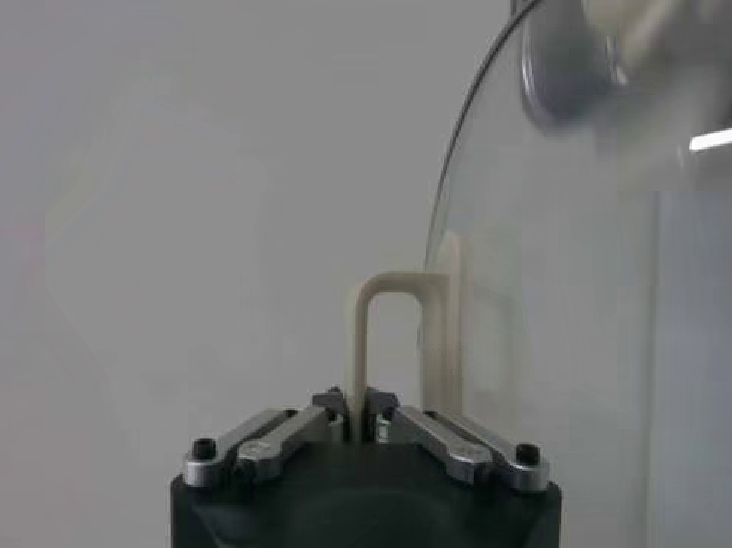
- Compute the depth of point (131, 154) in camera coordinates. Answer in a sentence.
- By my estimate, point (131, 154) is 535 mm from the camera.
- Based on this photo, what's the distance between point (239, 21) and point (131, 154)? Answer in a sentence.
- As the crow flies, point (239, 21) to point (131, 154) is 195 mm.
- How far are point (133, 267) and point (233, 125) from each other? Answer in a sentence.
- Taking depth into account, point (133, 267) and point (233, 125) are 194 mm apart.
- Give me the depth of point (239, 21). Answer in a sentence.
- In this image, the depth of point (239, 21) is roughly 550 mm.
